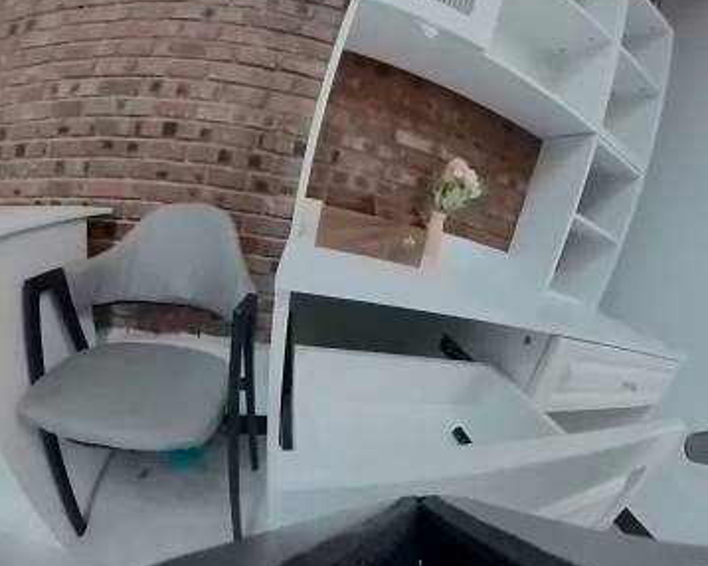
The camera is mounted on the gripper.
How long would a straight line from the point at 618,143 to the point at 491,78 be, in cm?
44.6
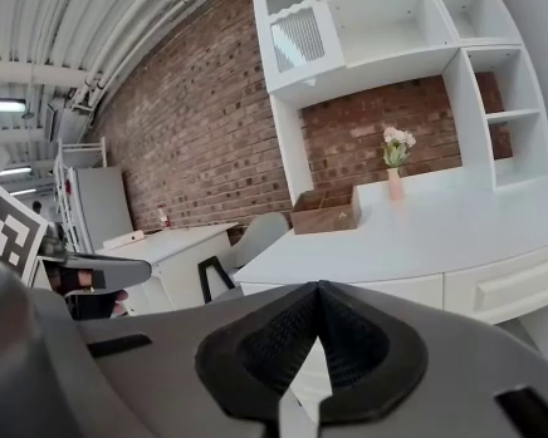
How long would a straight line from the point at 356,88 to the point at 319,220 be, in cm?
60.6
